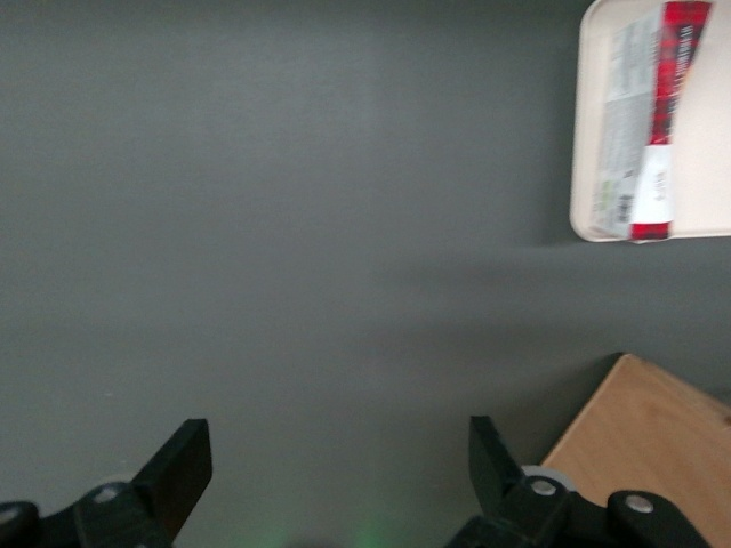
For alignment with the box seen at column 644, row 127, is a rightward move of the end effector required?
Yes.
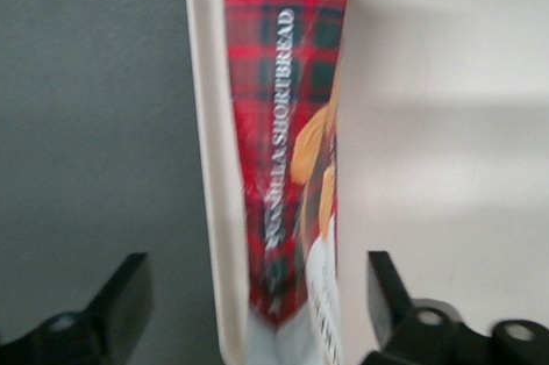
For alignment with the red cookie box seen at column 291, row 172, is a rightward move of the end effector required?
Yes.
